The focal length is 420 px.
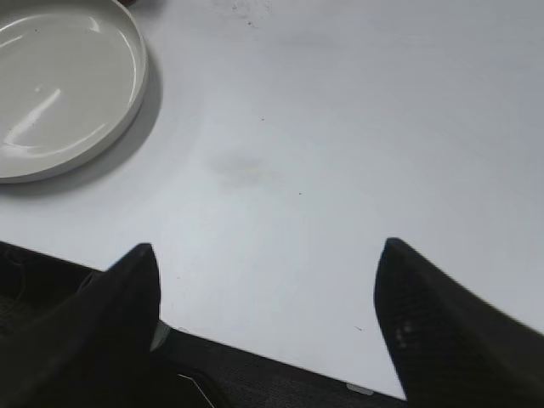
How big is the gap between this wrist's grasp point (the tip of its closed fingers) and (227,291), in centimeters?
19.6

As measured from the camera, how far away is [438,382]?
0.085 metres

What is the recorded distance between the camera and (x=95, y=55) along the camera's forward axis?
39.0 cm

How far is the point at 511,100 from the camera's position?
0.368 meters

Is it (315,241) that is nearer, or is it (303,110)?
(315,241)

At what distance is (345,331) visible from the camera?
29.5cm

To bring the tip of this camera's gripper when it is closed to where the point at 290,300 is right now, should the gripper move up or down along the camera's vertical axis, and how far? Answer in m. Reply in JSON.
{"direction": "down", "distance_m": 0.056}

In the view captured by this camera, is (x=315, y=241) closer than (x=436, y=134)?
Yes

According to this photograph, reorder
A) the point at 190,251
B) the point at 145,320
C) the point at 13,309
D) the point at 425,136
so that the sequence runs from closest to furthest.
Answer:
1. the point at 145,320
2. the point at 190,251
3. the point at 425,136
4. the point at 13,309

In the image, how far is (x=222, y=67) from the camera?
0.390m

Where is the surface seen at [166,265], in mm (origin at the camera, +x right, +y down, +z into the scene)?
(-81, 58, 316)

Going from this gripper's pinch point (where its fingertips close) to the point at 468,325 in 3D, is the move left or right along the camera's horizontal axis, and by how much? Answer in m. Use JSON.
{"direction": "right", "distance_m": 0.037}

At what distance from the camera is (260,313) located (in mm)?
301

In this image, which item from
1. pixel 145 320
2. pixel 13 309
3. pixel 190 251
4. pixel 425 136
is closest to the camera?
pixel 145 320

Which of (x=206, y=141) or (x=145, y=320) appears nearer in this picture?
(x=145, y=320)

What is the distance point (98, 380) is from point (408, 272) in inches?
2.74

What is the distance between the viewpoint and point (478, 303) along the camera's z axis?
0.086 meters

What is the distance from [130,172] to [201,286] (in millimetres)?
115

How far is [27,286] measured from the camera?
2.568 ft

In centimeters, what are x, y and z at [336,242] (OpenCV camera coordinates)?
(4.8, 4.2, 32.1)

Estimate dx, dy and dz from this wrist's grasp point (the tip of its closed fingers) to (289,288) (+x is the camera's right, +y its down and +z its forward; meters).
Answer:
(0.013, 0.048, 0.186)

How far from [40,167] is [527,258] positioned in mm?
385

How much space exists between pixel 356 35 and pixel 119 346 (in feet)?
1.236

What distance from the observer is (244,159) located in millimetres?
351

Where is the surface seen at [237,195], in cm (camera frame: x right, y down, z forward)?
(-2.9, 0.6, 33.8)

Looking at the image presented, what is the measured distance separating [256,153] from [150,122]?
0.325 feet

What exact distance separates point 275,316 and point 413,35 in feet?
0.951
